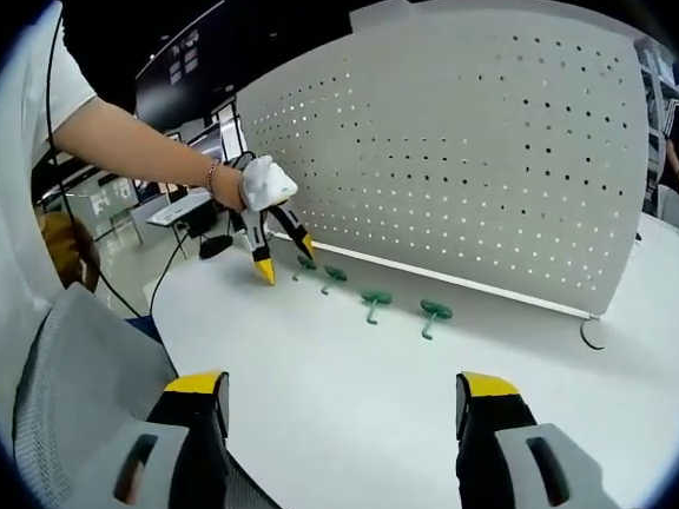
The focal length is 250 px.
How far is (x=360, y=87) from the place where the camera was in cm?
29.0

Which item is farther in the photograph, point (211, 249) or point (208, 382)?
point (211, 249)

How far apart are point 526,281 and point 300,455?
33.2 centimetres

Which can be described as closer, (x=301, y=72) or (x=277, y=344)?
(x=277, y=344)

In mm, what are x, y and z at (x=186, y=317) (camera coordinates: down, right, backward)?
(108, -266, -366)

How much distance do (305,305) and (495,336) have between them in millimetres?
261

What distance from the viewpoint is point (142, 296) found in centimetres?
180.2

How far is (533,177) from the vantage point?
20.7 cm

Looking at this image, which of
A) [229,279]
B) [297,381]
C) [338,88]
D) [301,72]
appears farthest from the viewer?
[229,279]

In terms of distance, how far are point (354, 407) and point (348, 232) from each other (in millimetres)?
300

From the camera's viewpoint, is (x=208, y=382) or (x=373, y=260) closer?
(x=208, y=382)

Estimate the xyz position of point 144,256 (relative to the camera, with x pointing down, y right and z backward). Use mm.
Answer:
(8, -2759, -2743)

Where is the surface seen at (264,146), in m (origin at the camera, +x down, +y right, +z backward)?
(-0.231, -0.159, -0.481)

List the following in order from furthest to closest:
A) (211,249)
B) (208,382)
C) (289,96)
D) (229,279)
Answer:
(211,249) → (229,279) → (289,96) → (208,382)

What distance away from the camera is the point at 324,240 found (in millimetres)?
499

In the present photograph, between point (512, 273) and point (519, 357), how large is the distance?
0.382 ft

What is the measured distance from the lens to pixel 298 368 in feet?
0.85

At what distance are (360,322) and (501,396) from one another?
0.797 feet

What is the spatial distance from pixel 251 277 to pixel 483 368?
16.06 inches

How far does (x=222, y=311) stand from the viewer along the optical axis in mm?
371

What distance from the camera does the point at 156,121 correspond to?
0.68 m

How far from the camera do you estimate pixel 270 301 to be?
379 mm

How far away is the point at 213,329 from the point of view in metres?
0.33
